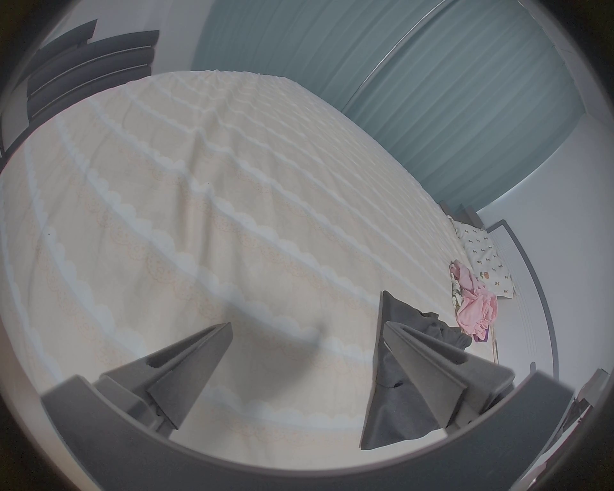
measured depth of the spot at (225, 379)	10 cm
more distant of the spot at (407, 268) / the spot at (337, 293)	The spot at (407, 268)
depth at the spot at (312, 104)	62 cm
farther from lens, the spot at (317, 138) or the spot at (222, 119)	The spot at (317, 138)
